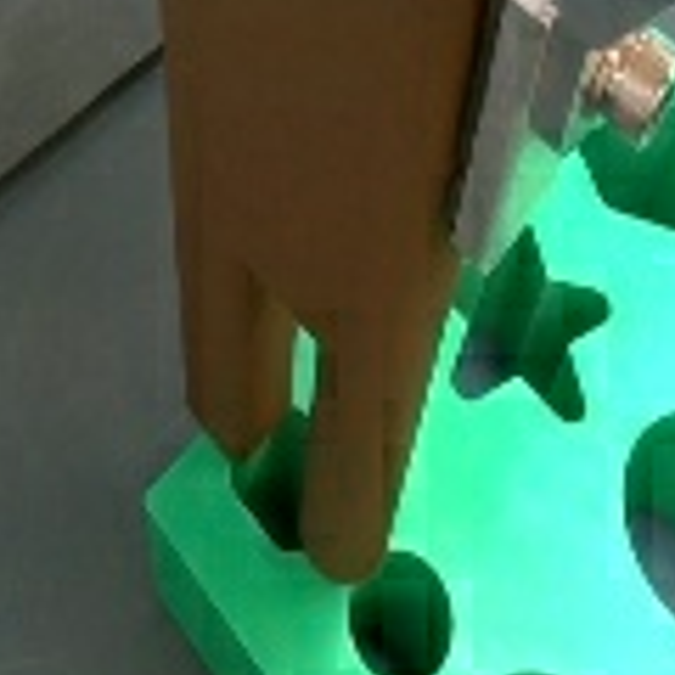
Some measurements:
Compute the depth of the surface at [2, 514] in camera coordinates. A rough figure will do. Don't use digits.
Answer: Twenty-eight centimetres.
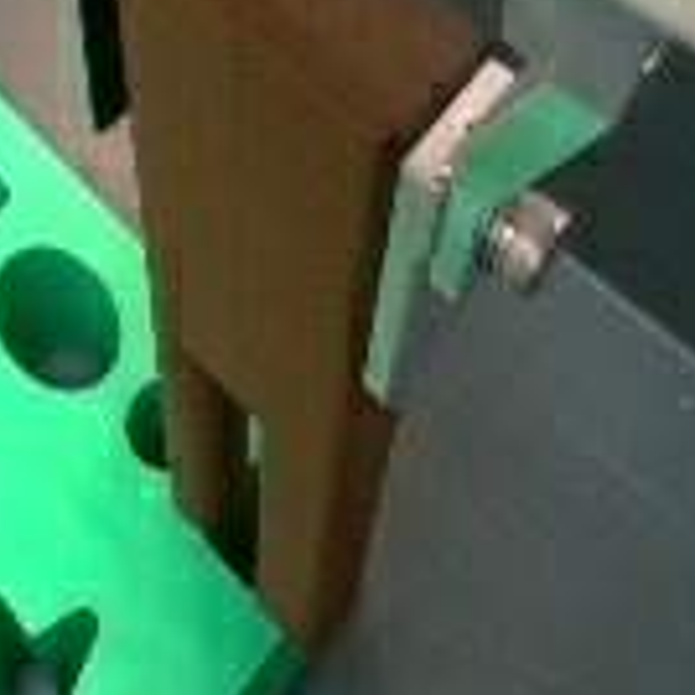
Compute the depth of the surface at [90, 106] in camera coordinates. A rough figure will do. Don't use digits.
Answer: Fifteen centimetres.
